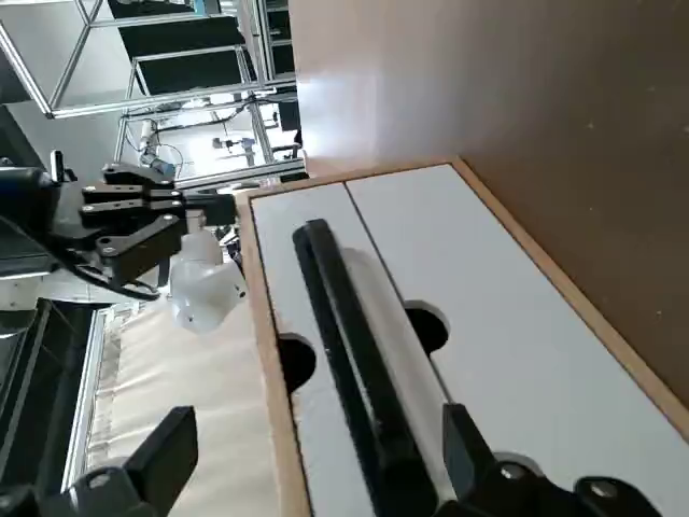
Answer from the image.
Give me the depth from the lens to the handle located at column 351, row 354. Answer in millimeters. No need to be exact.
219 mm
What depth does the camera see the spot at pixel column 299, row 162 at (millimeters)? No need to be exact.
1581 mm
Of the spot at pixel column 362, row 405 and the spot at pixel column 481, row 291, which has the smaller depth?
the spot at pixel column 362, row 405
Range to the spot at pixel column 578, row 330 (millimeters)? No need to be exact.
245 mm
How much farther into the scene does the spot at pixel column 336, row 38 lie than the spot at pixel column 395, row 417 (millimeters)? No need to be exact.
526 mm
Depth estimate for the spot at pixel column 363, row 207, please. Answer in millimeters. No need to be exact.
335 mm
